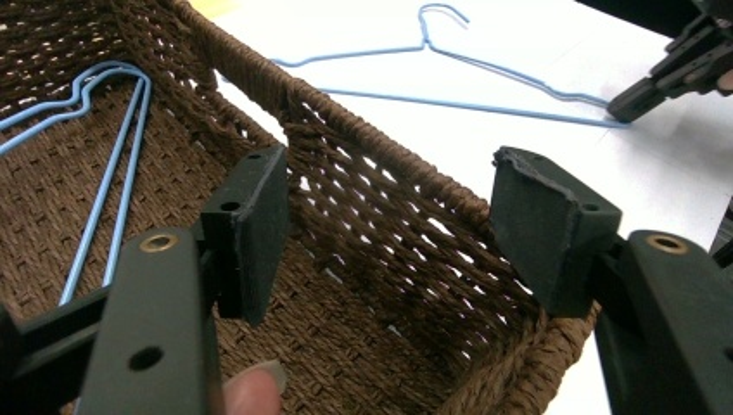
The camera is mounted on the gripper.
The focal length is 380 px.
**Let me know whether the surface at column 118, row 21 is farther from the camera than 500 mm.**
nope

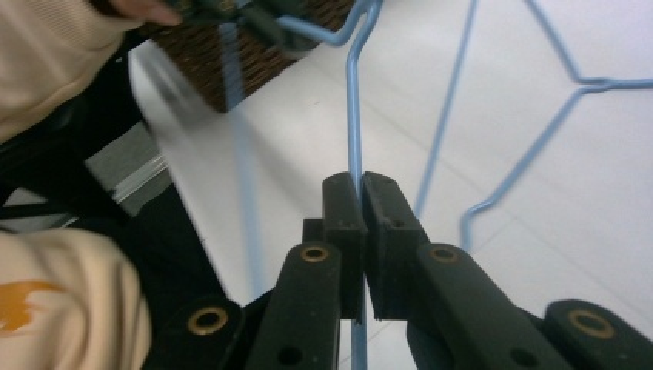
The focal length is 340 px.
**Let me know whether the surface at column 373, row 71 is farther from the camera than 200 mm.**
yep

